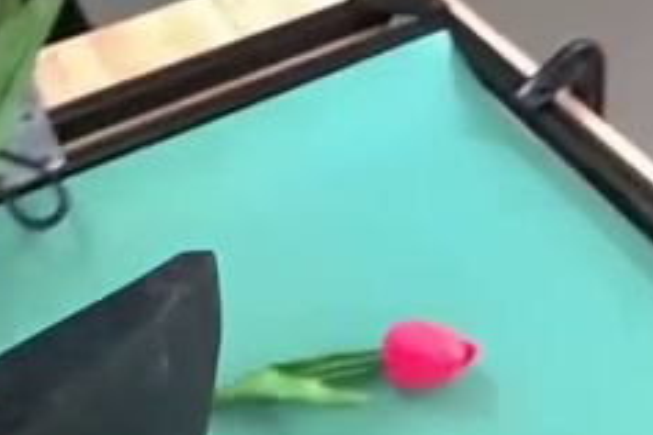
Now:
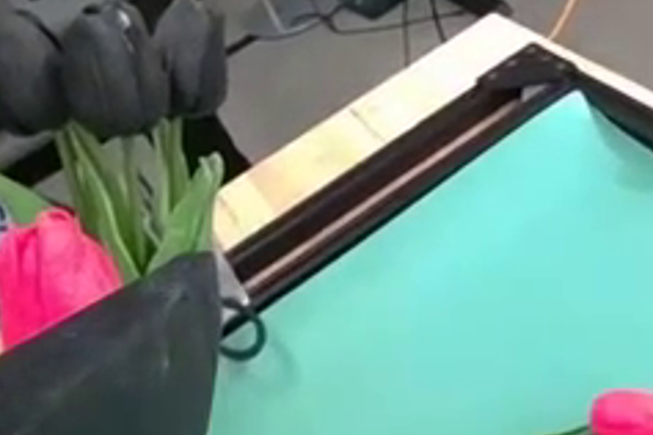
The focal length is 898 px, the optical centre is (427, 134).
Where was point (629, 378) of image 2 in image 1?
[424, 312]
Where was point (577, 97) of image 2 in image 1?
[443, 37]
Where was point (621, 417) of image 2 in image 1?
[414, 347]
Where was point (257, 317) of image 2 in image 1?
[61, 184]
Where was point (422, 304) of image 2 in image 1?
[242, 203]
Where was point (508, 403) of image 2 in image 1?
[307, 315]
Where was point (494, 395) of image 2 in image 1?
[295, 305]
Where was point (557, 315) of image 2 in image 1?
[375, 241]
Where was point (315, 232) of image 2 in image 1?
[146, 110]
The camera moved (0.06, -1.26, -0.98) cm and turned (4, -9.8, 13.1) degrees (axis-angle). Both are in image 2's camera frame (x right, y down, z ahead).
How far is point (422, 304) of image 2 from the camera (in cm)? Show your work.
Match in image 1: (242, 203)
Lens distortion: small
Without the rotation = (242, 203) rotated by (-4, 9.8, -13.1) degrees = (423, 287)
Disparity in y = 287 - 304 = -17 px
Pixels from centre = 287 - 134 = 153 px
Depth = (focal length * move down - pixels from centre * move ahead) / disparity = (898 * (-1.26) - 153 * (-0.98)) / (-17) = (-1131.48 - (-149.94)) / (-17) = -981.54 / (-17) = 57.7 cm
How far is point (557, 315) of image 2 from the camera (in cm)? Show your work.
Match in image 1: (375, 241)
Lens distortion: small
Without the rotation = (375, 241) rotated by (-4, 9.8, -13.1) degrees = (562, 297)
Disparity in y = 297 - 315 = -18 px
Pixels from centre = 297 - 134 = 163 px
Depth = (focal length * move down - pixels from centre * move ahead) / disparity = (898 * (-1.26) - 163 * (-0.98)) / (-18) = (-1131.48 - (-159.74)) / (-18) = -971.74 / (-18) = 54.0 cm
